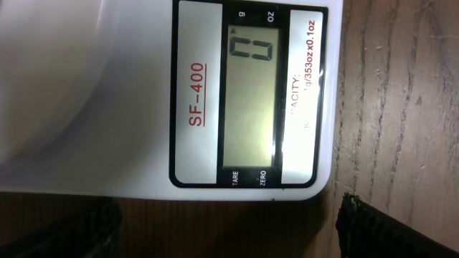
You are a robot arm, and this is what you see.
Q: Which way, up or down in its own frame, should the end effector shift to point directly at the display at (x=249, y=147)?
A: up
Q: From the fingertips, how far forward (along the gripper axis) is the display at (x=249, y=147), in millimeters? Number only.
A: 6
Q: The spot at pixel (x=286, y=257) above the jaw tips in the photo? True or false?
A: false
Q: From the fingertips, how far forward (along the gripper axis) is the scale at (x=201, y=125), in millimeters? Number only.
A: 8
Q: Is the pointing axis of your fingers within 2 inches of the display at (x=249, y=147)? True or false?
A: true
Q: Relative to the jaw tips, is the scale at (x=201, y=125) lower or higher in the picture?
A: higher
